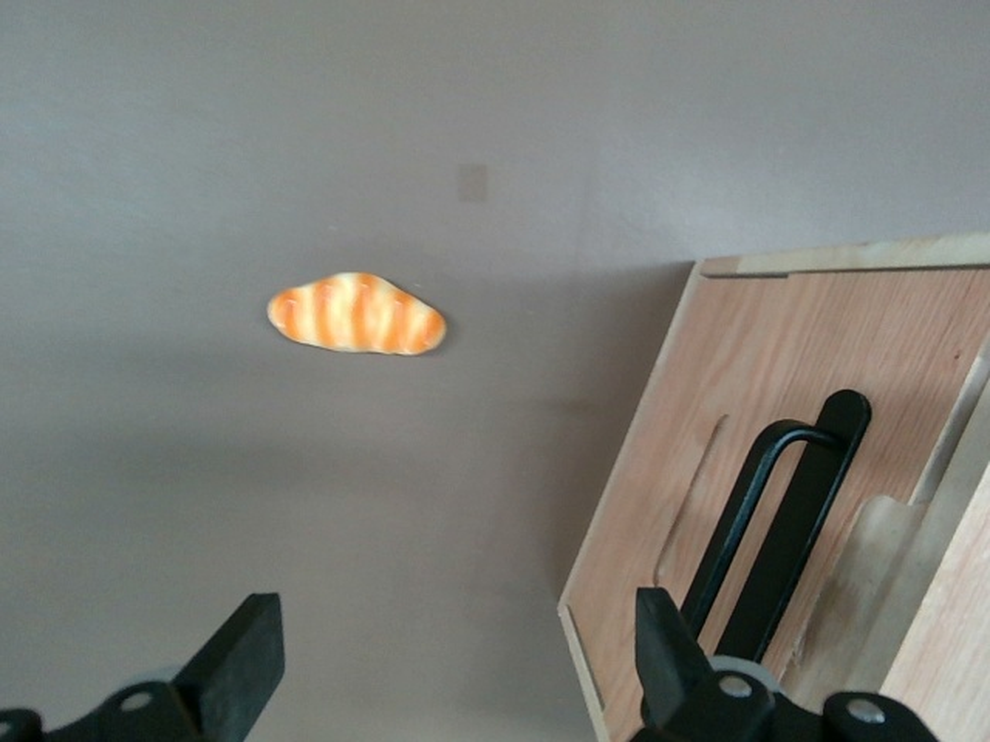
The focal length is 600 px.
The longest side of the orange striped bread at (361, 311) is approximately 5.3 inches.
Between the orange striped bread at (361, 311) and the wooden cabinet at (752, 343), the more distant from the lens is the orange striped bread.
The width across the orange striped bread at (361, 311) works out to 2.4 inches.
